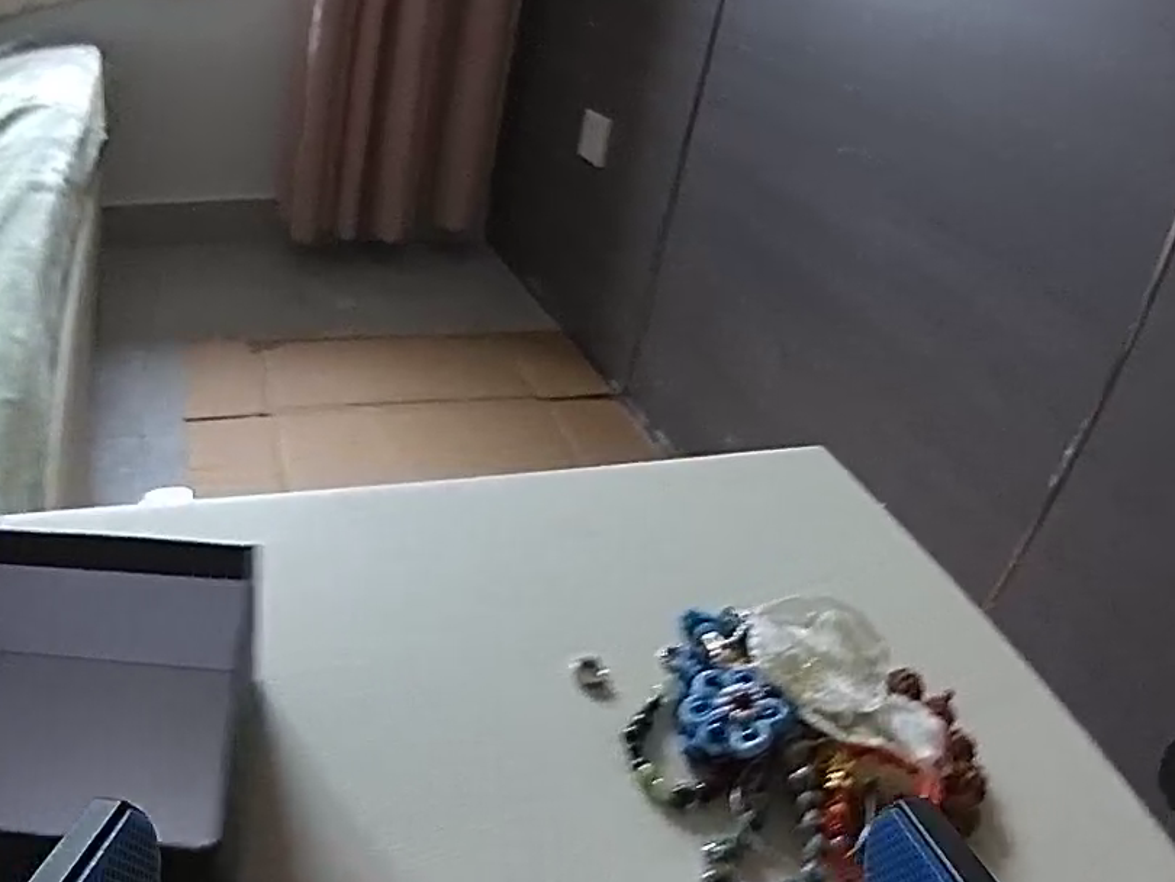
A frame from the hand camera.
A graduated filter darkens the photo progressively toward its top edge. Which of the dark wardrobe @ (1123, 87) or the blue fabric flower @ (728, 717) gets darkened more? the dark wardrobe
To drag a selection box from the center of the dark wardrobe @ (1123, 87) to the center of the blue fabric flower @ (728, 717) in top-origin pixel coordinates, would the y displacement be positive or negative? positive
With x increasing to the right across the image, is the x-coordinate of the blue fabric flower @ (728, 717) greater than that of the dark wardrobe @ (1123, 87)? no
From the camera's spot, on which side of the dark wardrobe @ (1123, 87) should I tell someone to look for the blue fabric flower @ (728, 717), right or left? left
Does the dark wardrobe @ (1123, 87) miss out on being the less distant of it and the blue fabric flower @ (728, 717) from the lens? yes
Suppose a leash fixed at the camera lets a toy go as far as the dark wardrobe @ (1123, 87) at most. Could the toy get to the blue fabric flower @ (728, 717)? yes
